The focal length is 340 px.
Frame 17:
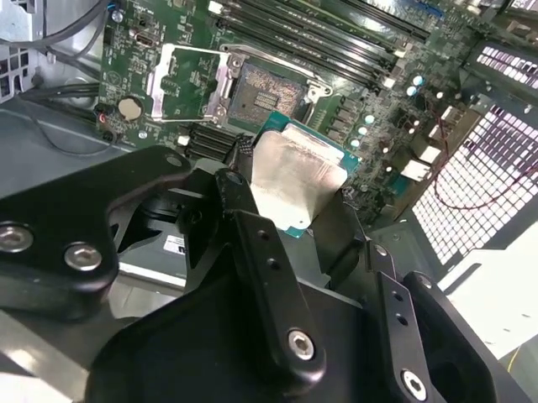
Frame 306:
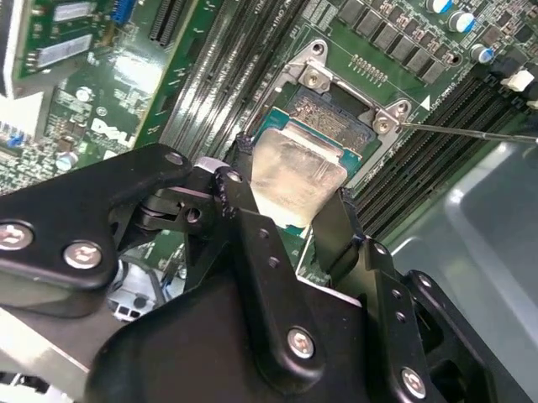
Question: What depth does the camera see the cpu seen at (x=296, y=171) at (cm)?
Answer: 14.4cm.

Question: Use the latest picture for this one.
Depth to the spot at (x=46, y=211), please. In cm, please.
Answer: 6.4cm.

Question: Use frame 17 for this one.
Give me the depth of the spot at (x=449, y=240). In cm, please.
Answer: 26.1cm.

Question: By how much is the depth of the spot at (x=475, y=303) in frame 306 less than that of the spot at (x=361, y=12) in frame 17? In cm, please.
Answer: 9.0cm.

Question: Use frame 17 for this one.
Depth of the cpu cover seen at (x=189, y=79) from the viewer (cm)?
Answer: 28.9cm.

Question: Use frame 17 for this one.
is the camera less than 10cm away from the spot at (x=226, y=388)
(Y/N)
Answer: Y.

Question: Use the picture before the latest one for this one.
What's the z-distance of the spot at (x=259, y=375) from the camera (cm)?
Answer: 6.1cm.

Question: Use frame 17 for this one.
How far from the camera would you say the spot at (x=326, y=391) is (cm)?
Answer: 6.2cm.

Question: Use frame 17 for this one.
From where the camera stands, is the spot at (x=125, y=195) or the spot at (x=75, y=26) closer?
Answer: The spot at (x=125, y=195).

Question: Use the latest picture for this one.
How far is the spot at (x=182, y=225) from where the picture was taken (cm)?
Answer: 10.4cm.

